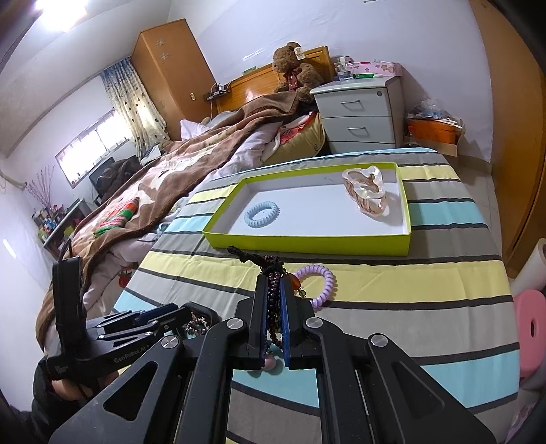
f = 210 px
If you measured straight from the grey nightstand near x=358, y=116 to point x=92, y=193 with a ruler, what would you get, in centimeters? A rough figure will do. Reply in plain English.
Approximately 285 centimeters.

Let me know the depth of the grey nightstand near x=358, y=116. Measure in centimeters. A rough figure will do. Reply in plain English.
Depth: 84 centimeters.

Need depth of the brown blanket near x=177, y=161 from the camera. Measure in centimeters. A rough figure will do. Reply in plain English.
It's 124 centimeters away.

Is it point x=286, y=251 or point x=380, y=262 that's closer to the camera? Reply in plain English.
Pretty sure it's point x=380, y=262.

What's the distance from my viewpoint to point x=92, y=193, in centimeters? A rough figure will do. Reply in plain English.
Approximately 189 centimeters.

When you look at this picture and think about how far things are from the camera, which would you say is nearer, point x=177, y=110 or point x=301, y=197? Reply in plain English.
Point x=301, y=197, I think.

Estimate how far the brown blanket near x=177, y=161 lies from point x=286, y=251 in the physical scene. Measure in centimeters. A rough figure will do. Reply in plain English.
Roughly 127 centimeters in a straight line.

